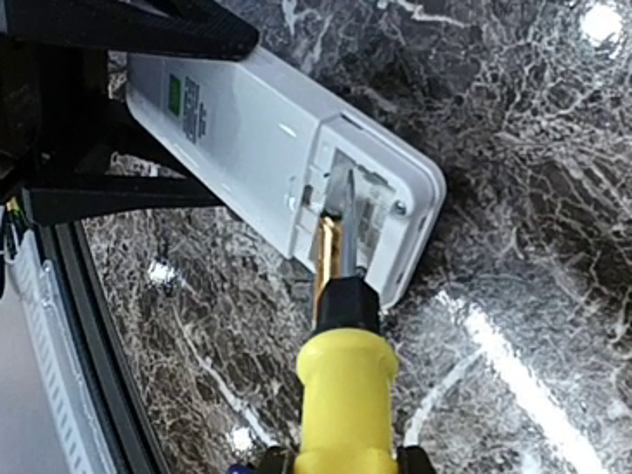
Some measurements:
(1) How far is the point at [369, 82] from me, looking through this camera (centimetres)?
Solution: around 19.8 centimetres
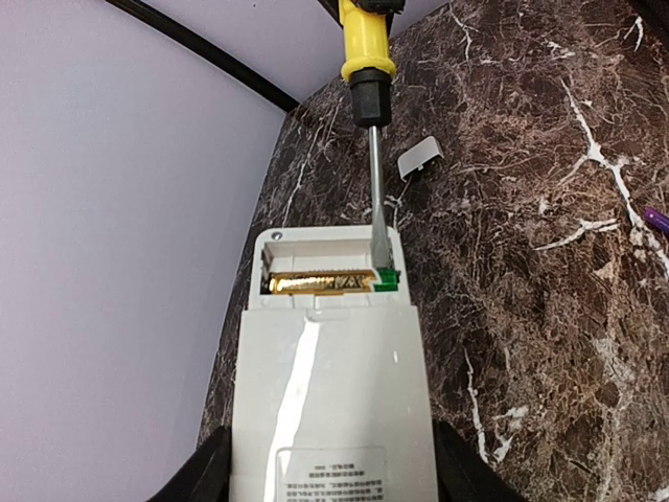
(2) How far is the point at [270, 370] from me, looking through this camera (centimetres)?
Solution: around 9.6 centimetres
